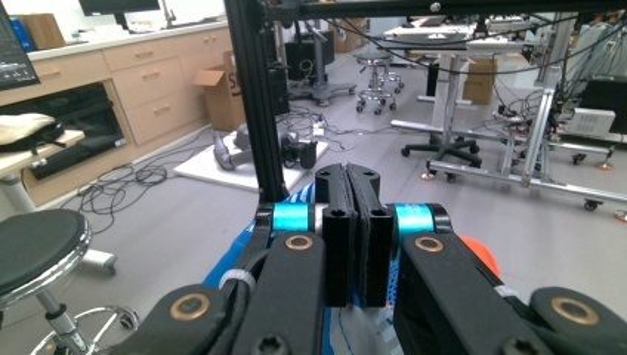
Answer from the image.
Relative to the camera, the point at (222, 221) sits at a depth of 1.70 m.
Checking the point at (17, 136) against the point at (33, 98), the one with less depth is the point at (17, 136).
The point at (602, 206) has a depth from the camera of 1.57 m.
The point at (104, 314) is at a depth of 1.18 m.
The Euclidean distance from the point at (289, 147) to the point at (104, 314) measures 1.26 m.
